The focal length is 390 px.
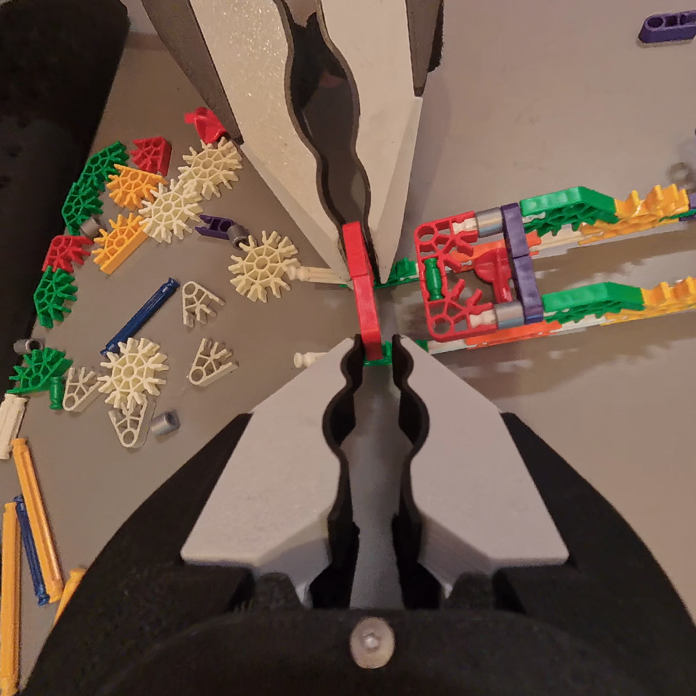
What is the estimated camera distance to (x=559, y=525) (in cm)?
6.4

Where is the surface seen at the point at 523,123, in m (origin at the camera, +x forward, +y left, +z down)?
(0.195, -0.089, -0.111)

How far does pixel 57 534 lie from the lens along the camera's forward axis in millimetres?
199

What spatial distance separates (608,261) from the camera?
6.47 inches

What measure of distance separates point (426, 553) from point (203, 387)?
6.28 inches

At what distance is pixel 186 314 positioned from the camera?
0.21 meters

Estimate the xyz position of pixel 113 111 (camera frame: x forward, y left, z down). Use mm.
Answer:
(281, 152, -154)

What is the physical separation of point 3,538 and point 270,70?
0.800 ft

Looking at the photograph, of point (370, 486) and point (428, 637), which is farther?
point (370, 486)

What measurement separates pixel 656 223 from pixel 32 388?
1.018ft

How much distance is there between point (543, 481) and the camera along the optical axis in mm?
72

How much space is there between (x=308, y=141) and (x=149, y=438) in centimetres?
15.8

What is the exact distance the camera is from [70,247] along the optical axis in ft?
0.81

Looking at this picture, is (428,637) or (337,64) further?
(337,64)

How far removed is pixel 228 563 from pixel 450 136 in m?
0.21

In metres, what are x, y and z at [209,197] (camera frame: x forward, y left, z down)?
(0.235, 0.078, -0.085)

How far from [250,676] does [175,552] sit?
0.03 meters

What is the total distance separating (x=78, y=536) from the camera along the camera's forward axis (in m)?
0.20

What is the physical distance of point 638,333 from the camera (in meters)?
0.15

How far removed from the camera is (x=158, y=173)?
252 millimetres
